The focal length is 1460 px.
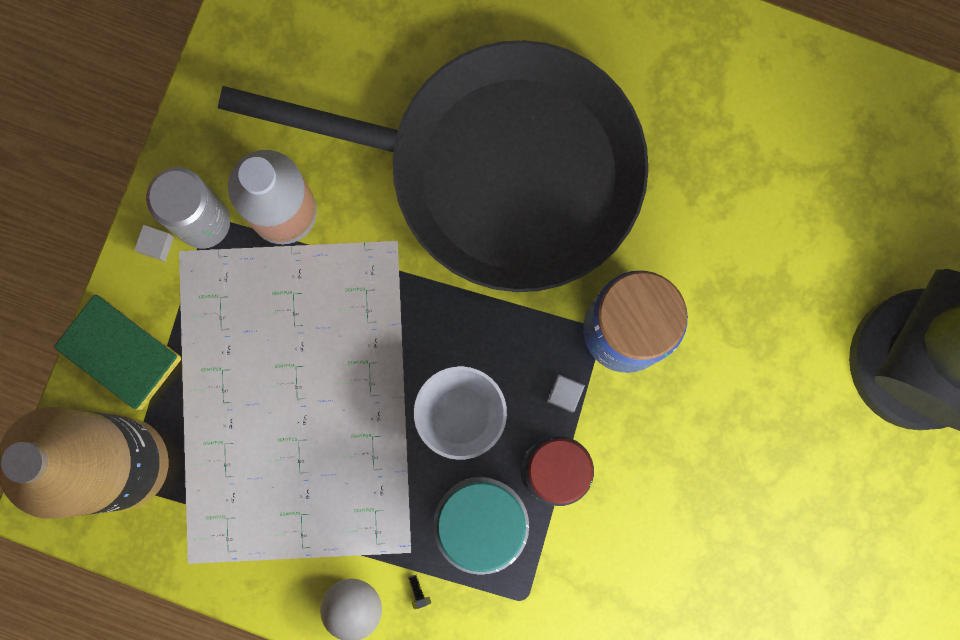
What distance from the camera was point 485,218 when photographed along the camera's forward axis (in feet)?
4.611

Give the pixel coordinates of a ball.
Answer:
(351, 609)

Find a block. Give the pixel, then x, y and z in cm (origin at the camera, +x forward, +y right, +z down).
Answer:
(565, 393), at (136.6, 8.0, 6.9)

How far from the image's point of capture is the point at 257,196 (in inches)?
49.38

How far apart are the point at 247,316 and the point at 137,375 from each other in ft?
0.383

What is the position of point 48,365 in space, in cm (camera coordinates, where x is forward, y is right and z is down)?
(203.7, -60.1, 6.3)

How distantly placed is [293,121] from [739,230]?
43.8 centimetres

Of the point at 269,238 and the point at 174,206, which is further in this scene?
the point at 269,238

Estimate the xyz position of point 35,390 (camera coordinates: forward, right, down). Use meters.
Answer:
(2.034, -0.618, 0.098)

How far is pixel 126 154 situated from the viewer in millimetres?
2068

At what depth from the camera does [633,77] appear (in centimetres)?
142.4

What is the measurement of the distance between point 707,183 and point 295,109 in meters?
0.400

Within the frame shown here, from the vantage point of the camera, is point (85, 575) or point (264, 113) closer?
point (264, 113)

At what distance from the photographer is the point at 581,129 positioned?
141.5 cm

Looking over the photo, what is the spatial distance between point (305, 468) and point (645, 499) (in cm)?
32.3

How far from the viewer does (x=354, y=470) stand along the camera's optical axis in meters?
1.384

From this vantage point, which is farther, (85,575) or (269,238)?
(85,575)

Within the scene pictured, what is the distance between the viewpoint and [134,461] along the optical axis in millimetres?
1244

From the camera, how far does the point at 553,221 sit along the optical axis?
140.6cm
